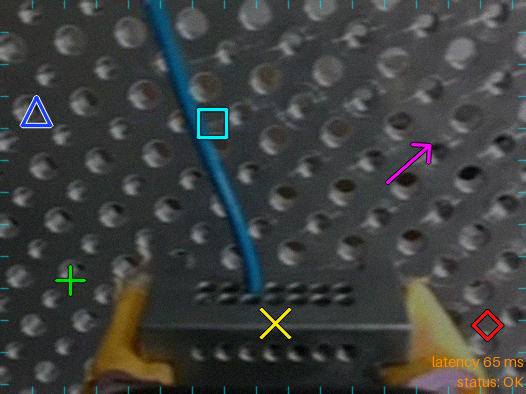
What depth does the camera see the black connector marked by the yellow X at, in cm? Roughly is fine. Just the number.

11

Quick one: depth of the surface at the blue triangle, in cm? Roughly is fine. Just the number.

25

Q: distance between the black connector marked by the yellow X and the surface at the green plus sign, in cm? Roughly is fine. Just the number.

17

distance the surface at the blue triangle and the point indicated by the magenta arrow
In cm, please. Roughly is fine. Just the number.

13

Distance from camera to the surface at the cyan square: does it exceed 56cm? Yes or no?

No.

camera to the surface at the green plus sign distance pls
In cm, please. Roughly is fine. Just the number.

27

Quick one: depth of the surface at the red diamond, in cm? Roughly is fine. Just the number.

26

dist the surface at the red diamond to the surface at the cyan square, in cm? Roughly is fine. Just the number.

12

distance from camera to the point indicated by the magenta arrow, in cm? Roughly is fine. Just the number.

24

